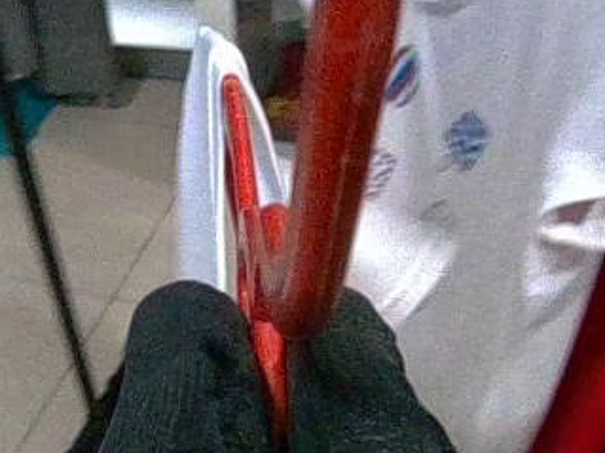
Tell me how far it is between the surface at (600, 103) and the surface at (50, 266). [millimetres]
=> 590 millimetres
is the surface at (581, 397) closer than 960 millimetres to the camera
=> Yes
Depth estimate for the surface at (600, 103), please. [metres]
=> 0.43 metres
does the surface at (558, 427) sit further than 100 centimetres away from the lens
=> No
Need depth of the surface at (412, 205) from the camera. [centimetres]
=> 65 centimetres
